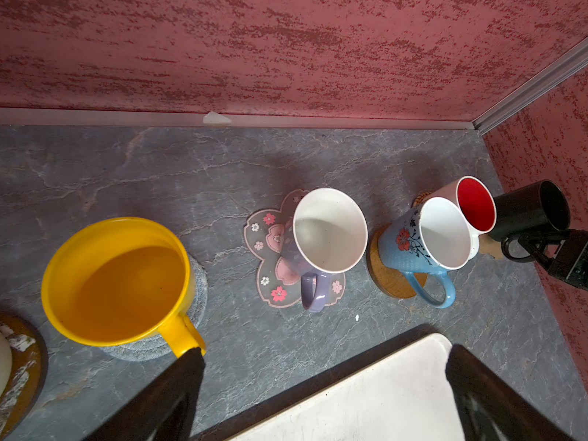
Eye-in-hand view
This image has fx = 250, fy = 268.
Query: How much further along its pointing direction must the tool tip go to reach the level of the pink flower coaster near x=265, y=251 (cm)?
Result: roughly 20.2 centimetres
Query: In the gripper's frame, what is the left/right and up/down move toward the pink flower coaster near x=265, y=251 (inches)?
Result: 3.0 inches left and 3.5 inches down
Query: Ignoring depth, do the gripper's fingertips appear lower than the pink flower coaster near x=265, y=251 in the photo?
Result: yes
